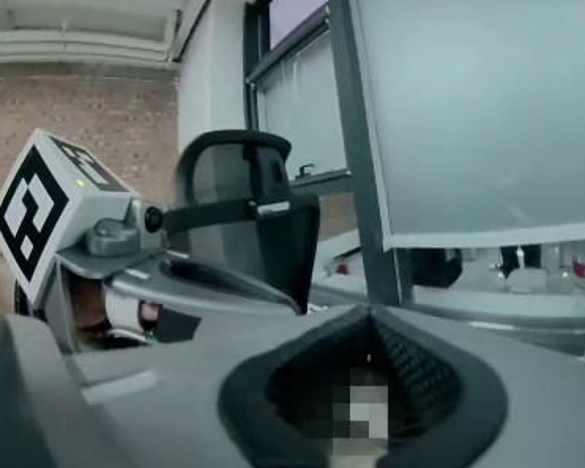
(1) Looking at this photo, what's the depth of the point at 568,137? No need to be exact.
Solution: 33cm.
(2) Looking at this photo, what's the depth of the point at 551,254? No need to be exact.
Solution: 55cm.
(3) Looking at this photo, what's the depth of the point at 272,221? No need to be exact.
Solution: 60cm.
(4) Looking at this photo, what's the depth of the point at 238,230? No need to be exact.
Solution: 54cm.
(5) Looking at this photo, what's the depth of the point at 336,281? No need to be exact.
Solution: 147cm.
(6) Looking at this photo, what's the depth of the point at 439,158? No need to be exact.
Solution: 69cm.
